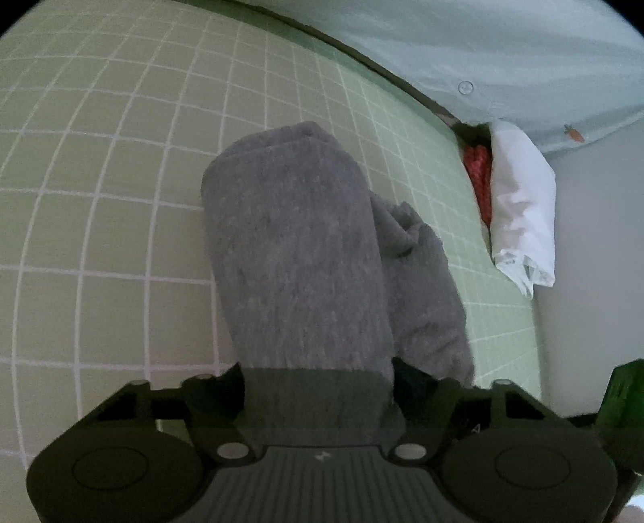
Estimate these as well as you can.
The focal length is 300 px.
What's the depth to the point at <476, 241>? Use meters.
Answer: 0.397 meters
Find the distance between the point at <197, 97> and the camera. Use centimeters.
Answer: 17.0 centimeters
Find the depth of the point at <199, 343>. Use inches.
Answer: 5.2 inches
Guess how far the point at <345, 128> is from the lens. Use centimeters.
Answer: 26.8 centimeters
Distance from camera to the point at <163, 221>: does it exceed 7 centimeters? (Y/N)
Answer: Y
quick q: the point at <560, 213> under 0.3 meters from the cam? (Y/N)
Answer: N
